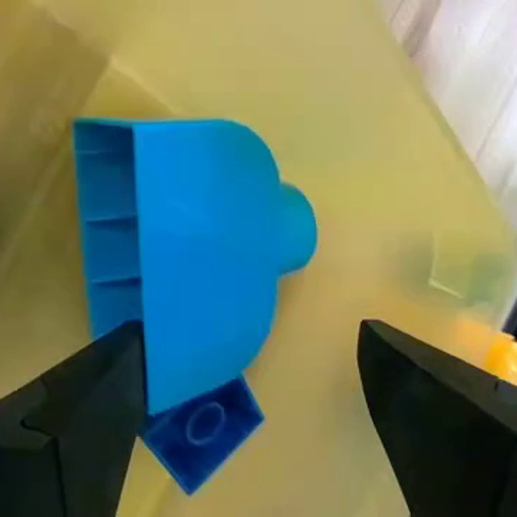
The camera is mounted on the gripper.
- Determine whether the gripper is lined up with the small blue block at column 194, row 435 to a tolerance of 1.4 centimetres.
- No
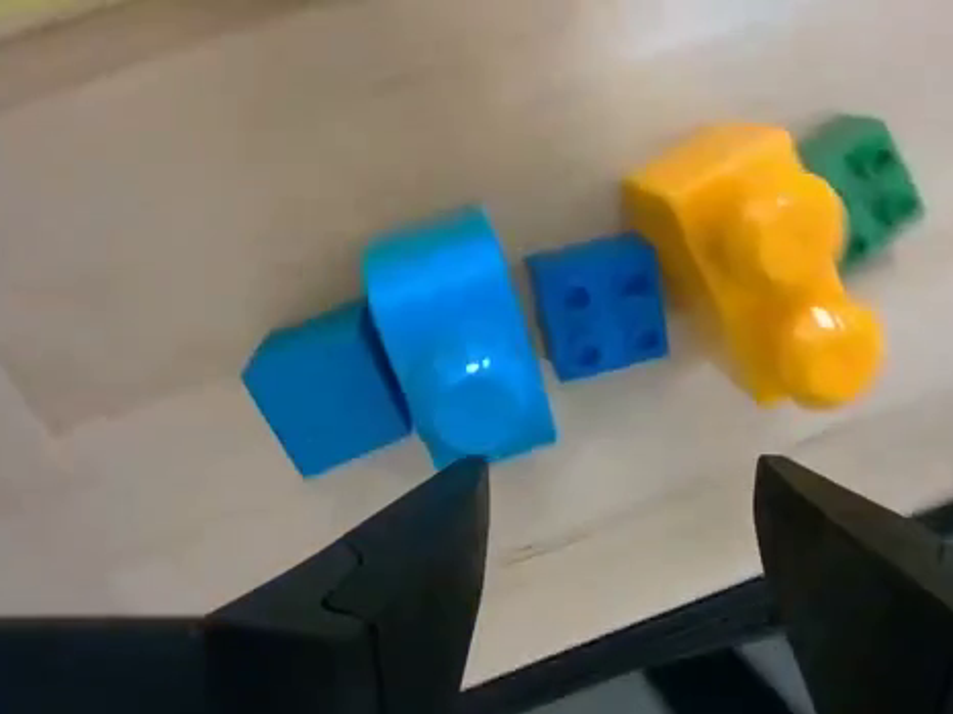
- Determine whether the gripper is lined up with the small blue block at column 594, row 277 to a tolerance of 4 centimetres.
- Yes
